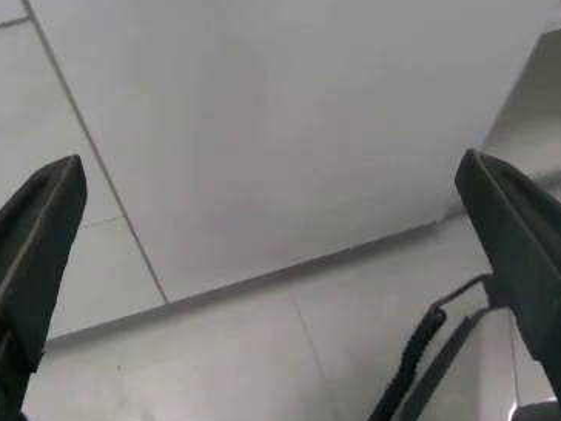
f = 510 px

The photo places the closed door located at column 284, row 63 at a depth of 0.352 m.
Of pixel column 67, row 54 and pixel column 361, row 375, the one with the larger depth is pixel column 361, row 375.
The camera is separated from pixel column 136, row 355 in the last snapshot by 0.698 m.
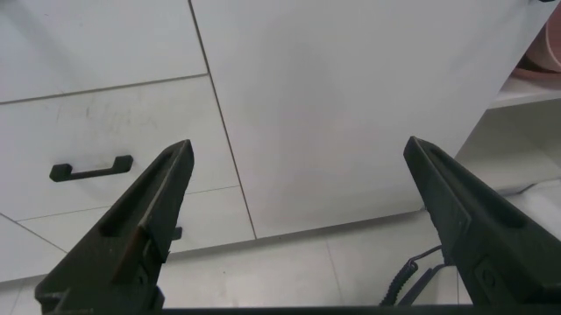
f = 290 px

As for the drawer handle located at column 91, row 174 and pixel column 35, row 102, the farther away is the drawer handle located at column 91, row 174.
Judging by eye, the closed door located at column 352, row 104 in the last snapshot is 0.361 m from the camera.
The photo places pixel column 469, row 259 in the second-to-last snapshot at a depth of 0.789 m.
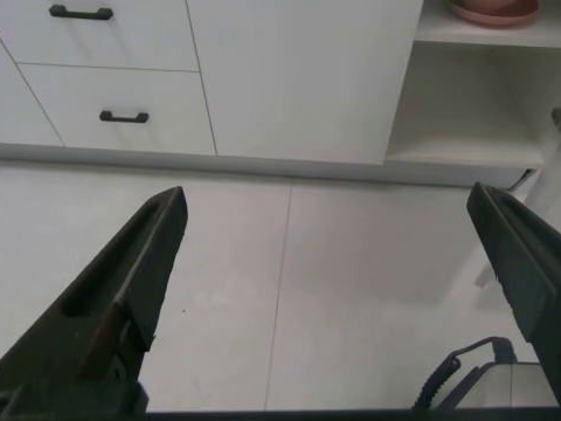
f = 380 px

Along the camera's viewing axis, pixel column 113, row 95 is 0.800 m out.
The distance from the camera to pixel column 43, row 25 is 0.699 m.
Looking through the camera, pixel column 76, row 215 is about 0.932 m away.
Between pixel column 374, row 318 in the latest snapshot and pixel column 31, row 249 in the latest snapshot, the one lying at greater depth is pixel column 31, row 249 in the latest snapshot.
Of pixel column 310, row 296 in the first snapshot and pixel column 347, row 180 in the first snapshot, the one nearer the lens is pixel column 347, row 180 in the first snapshot.
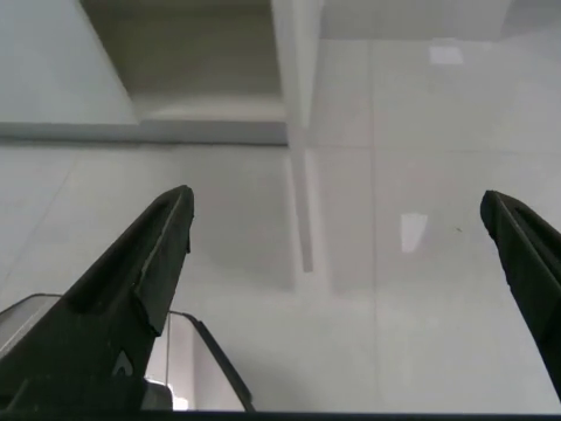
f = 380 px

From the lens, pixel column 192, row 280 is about 0.816 m away.
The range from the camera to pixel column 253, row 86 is 0.952 m.
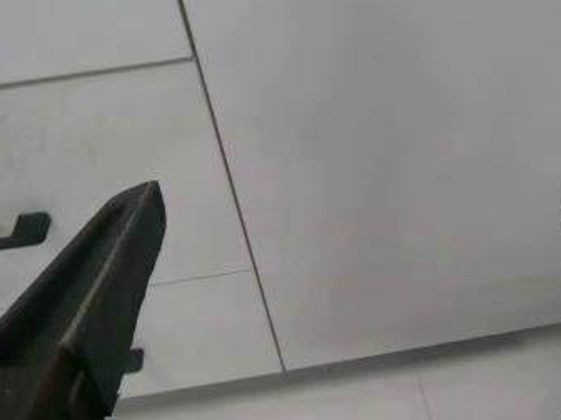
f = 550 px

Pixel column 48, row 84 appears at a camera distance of 0.305 m.
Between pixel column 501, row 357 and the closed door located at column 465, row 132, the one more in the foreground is the closed door located at column 465, row 132.
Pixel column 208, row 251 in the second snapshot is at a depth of 0.733 m.
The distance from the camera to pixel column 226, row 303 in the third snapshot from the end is 0.783 m.
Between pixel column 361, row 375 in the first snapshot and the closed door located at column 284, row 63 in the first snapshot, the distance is 0.487 m.
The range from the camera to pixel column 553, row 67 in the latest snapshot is 0.333 m.
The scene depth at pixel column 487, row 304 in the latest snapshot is 0.580 m.
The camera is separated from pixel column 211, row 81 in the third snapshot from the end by 0.748 m.
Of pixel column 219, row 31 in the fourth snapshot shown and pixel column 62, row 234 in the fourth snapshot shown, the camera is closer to pixel column 62, row 234 in the fourth snapshot shown.
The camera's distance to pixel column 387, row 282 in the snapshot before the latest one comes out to 0.760 m.
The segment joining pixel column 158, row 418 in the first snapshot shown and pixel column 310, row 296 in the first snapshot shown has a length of 0.266 m.
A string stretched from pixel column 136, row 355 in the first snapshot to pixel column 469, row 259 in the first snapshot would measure 0.507 m.
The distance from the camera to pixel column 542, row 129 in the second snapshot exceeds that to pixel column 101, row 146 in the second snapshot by 0.372 m.
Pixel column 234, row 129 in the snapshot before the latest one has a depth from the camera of 1.021 m.
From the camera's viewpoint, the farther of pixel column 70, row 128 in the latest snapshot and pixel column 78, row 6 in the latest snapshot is pixel column 70, row 128 in the latest snapshot.
